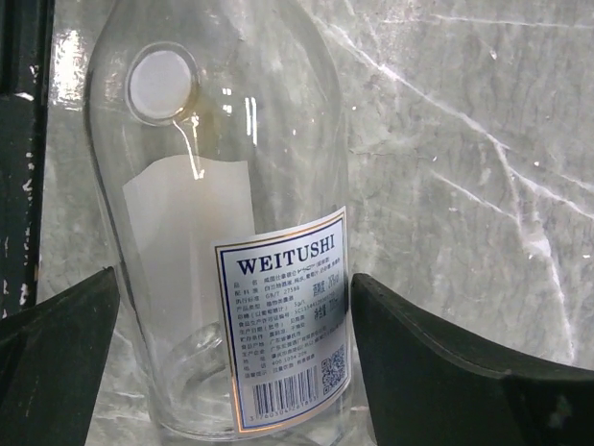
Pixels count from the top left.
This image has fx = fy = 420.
The left/right displacement of the wine bottle relative to the tool tip is 9 millimeters to the left.
For the fingertips to be even with the wine bottle, the arm must advance 68 millimeters.
